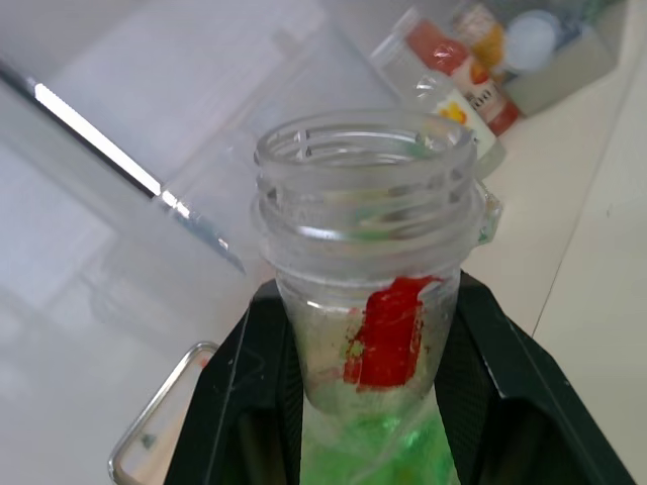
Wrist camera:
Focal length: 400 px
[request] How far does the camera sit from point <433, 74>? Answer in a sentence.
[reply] The camera is separated from point <433, 74> by 461 mm.
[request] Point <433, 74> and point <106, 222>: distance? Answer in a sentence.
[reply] Point <433, 74> and point <106, 222> are 478 mm apart.
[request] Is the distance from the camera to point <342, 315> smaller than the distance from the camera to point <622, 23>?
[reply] yes
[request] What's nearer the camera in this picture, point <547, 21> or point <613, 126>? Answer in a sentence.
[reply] In the depth comparison of point <547, 21> and point <613, 126>, the closer one is point <613, 126>.
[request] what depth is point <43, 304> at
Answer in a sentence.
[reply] Looking through the camera, point <43, 304> is about 527 mm away.
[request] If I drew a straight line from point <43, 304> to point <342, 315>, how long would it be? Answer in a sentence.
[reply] Measured point to point, point <43, 304> and point <342, 315> are 602 mm apart.
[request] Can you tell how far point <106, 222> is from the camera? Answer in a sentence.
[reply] The estimated depth of point <106, 222> from the camera is 564 mm.
